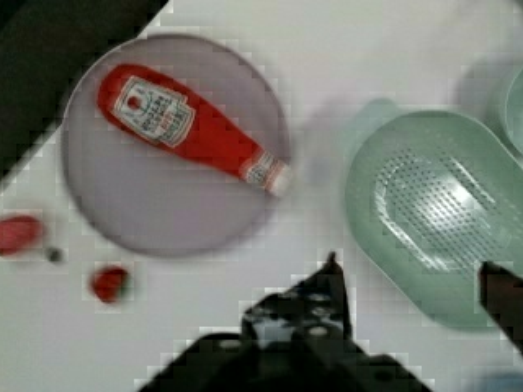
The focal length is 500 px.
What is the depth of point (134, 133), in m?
0.537
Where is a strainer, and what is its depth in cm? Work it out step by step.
Pixel: (448, 208)
Opposite edges: (389, 276), (515, 162)
Size in the image = √((515 - 389)² + (276 - 162)²) = 170 px
Real size ≈ 17.5 cm
Distance from the camera = focal length × real size / size in the image = 500 × 17.5 / 170 = 51.5 cm
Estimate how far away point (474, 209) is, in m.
0.535
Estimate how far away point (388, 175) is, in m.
0.537
